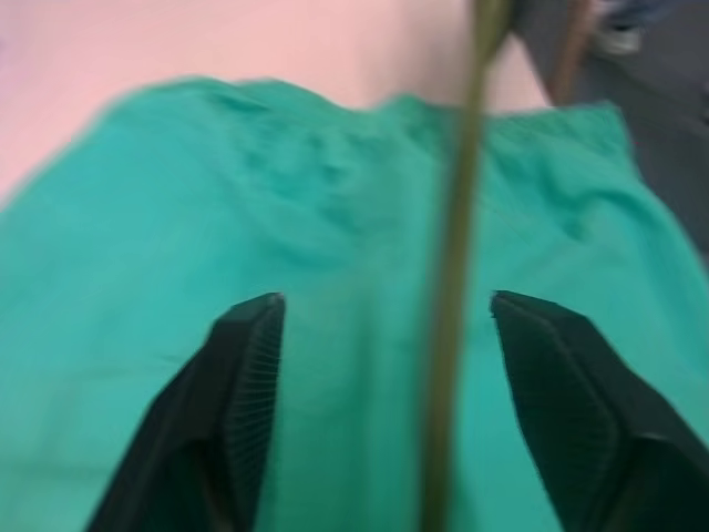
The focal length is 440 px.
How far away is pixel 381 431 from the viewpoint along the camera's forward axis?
0.451 ft

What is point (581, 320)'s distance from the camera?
78mm

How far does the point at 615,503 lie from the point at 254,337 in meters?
0.06

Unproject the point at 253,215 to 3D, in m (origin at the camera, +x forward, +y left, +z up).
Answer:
(0.208, 0.048, 0.025)

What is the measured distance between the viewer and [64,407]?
0.17m

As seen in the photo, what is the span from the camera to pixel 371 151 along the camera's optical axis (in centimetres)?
22.0

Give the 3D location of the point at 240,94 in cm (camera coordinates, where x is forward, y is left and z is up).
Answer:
(24.5, 6.4, 9.8)

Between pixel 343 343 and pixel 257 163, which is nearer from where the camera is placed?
pixel 343 343

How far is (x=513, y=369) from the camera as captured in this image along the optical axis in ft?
0.30

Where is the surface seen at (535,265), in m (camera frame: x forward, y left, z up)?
(0.170, -0.071, 0.001)

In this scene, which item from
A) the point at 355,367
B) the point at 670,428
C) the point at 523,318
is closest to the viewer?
the point at 670,428

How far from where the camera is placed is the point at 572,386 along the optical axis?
0.228ft

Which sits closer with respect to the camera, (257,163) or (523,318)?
(523,318)

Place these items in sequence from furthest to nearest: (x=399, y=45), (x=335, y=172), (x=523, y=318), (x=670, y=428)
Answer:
(x=399, y=45), (x=335, y=172), (x=523, y=318), (x=670, y=428)

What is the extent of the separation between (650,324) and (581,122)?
0.422ft

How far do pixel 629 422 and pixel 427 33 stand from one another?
0.35 meters

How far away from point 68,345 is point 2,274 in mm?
51

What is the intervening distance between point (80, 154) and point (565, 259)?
0.25 meters

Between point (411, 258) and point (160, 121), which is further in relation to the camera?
point (160, 121)

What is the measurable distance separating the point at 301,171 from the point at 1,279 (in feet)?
0.48

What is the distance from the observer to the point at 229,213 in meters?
0.21

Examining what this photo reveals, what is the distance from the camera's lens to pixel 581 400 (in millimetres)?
67

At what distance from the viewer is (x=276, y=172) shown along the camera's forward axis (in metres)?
0.23
